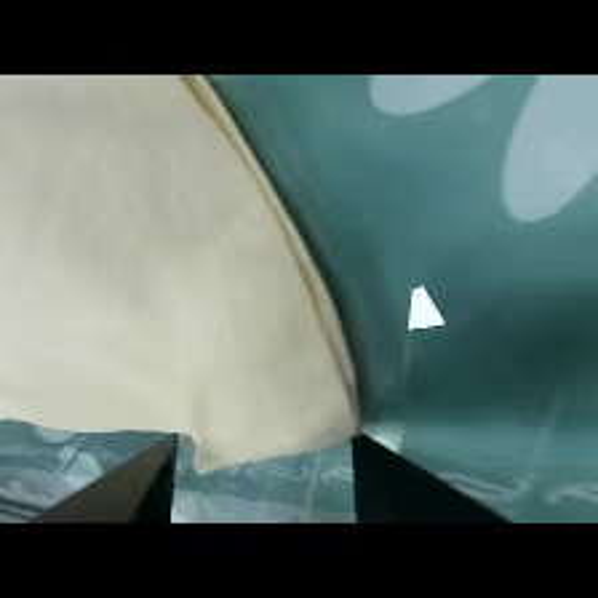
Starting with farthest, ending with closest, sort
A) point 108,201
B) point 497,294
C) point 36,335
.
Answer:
point 36,335, point 108,201, point 497,294

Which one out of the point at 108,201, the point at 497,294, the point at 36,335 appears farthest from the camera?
the point at 36,335

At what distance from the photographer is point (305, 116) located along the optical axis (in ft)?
0.373

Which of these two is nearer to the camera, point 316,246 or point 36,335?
point 316,246

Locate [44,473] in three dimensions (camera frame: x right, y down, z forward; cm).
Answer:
(-12.5, 8.2, 35.7)

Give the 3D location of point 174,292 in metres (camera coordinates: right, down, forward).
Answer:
(-0.022, -0.011, 0.163)

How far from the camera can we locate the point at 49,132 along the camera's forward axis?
0.484 ft

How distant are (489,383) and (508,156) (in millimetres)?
56

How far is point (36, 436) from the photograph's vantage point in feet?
1.044

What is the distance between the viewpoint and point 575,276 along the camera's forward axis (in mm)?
109

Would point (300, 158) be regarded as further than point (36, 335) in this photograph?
No

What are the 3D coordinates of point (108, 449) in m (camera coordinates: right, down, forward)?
(-0.070, 0.054, 0.283)

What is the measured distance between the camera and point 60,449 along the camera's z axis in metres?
0.316

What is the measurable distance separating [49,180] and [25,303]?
0.063 metres

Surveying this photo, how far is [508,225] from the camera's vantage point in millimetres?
108

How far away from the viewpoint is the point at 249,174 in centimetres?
12.8

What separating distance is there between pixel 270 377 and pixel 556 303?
0.253 feet

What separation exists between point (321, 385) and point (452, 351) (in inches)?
1.48

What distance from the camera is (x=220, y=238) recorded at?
0.142 meters

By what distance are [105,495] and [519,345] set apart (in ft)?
0.321

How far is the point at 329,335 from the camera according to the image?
14.7 centimetres

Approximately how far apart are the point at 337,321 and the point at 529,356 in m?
0.042

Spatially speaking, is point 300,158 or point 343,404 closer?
point 300,158
